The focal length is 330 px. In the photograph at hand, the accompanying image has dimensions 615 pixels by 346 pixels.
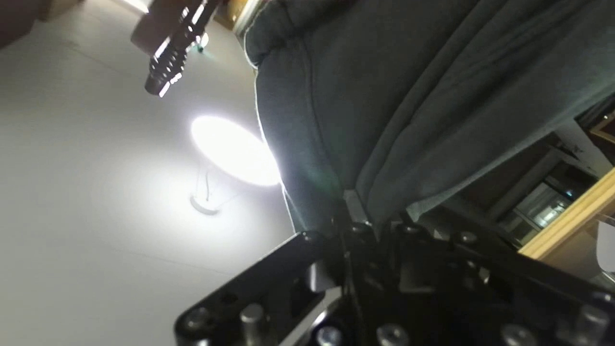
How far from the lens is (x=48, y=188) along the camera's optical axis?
59.88 inches

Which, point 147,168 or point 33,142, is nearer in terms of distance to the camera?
point 33,142

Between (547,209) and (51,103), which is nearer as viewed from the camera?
(51,103)

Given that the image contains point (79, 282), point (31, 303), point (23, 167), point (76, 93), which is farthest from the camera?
point (76, 93)

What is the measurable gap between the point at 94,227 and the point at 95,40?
2542 millimetres

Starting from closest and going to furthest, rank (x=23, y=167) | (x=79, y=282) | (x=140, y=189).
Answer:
(x=79, y=282), (x=23, y=167), (x=140, y=189)

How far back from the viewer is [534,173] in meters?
7.166

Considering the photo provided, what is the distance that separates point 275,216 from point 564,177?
723.8 centimetres

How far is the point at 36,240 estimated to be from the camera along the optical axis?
129.1cm

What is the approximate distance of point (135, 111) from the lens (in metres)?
2.569

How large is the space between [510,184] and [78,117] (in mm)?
7960

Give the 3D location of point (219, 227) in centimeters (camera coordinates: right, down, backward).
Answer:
(-51.3, 33.8, -203.8)

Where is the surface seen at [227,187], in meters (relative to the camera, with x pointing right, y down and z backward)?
(-0.555, 0.107, -2.415)

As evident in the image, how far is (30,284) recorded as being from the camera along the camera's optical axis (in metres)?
1.157

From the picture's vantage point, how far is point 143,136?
2.353 metres

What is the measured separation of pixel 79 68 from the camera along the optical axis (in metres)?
2.582

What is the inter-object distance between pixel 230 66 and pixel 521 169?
21.185 feet

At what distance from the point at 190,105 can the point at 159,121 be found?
27.15 inches

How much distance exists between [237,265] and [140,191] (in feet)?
2.263

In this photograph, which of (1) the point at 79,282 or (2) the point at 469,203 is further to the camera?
(2) the point at 469,203

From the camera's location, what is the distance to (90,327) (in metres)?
1.161

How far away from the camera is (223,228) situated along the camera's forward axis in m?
2.047

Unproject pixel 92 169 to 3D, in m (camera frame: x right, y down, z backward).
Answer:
(-1.136, -0.017, -1.784)
